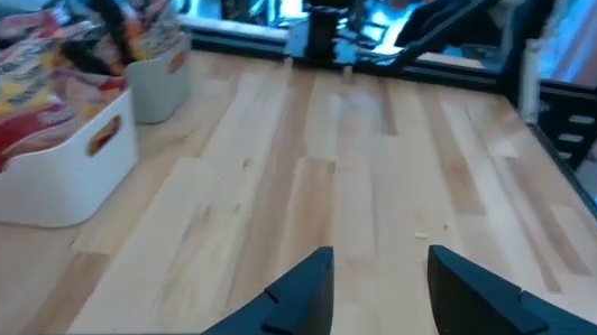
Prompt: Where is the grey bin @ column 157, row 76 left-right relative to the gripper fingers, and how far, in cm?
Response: left 23.9 cm

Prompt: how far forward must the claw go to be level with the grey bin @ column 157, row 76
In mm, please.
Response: 362 mm

